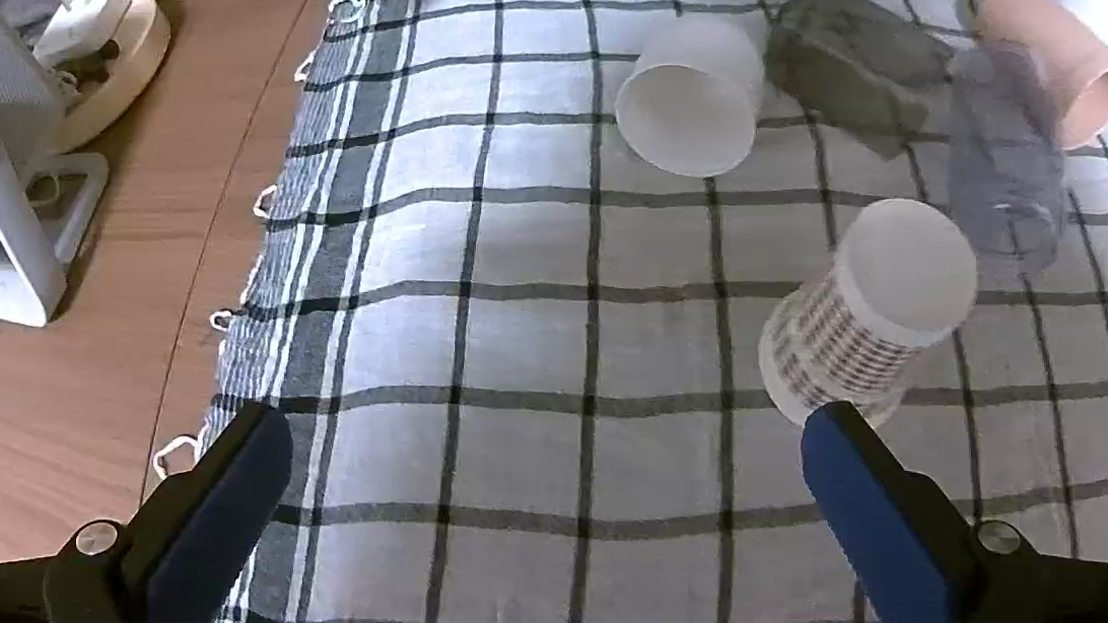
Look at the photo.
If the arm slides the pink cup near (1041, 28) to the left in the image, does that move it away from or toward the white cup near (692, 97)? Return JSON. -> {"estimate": "toward"}
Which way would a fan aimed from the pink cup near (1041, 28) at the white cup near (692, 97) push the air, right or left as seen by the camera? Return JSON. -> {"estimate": "left"}
